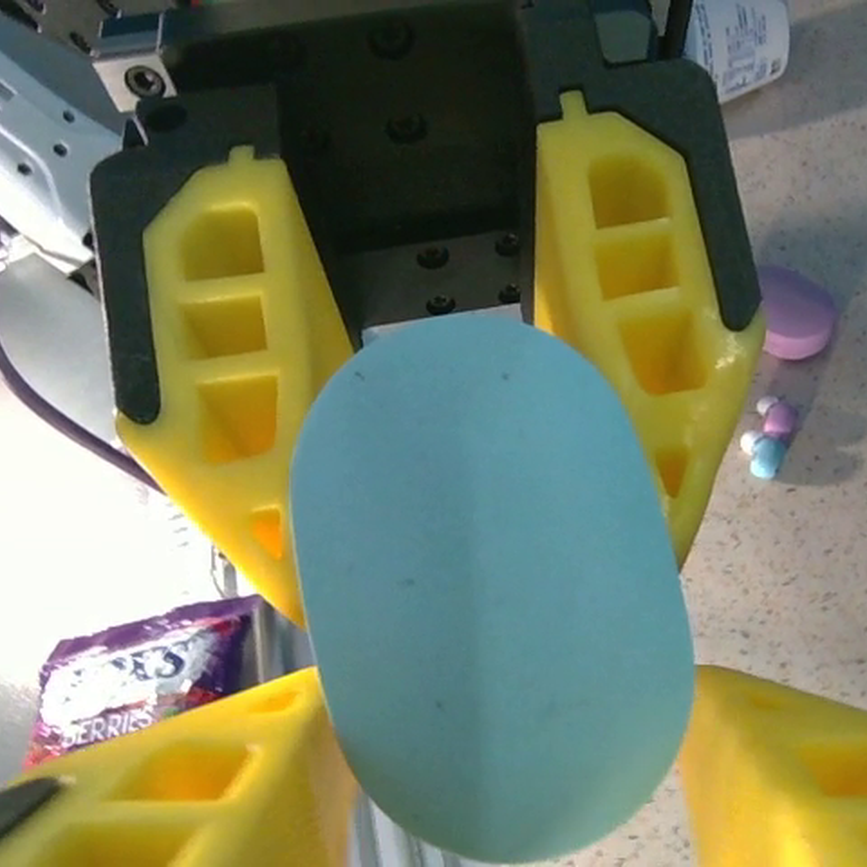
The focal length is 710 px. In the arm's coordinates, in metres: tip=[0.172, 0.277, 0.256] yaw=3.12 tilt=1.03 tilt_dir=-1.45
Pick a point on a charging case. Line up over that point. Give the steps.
Charging case: at (488, 596)
Going straight down, the gripper lands at: (518, 703)
Gap right in the image: about 0.003 m
Gap up in the image: about 0.006 m
Image right, in the arm's axes = (cos(yaw), sin(yaw)) = (cos(3.12), sin(3.12)) = (-1.000, 0.022)
Image up, in the arm's axes = (-sin(yaw), cos(yaw)) = (-0.022, -1.000)
Move = gap right * image right + gap up * image up = 0.003 * (-1.000, 0.022) + 0.006 * (-0.022, -1.000) = (-0.003, -0.006) m
Target = tip + move = (0.172, 0.277) + (-0.003, -0.006) = (0.169, 0.271) m
Length of the move = sqrt((-0.003)^2 + (-0.006)^2) = 0.007 m
Lined up already (within 0.02 m)? 0.007 < 0.02, so yes
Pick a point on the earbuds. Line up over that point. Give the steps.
Earbuds: at (768, 439)
Going straight down, the gripper lands at: (518, 703)
Gap right in the image: about 0.075 m
Gap up in the image: about 0.168 m
Image right, in the arm's axes = (cos(yaw), sin(yaw)) = (cos(3.12), sin(3.12)) = (-1.000, 0.022)
Image up, in the arm's axes = (-sin(yaw), cos(yaw)) = (-0.022, -1.000)
Move = gap right * image right + gap up * image up = 0.075 * (-1.000, 0.022) + 0.168 * (-0.022, -1.000) = (-0.079, -0.166) m
Target = tip + move = (0.172, 0.277) + (-0.079, -0.166) = (0.093, 0.111) m
Length of the move = sqrt((-0.079)^2 + (-0.166)^2) = 0.184 m
Lined up already (within 0.02 m)? 0.184 >= 0.02, so no
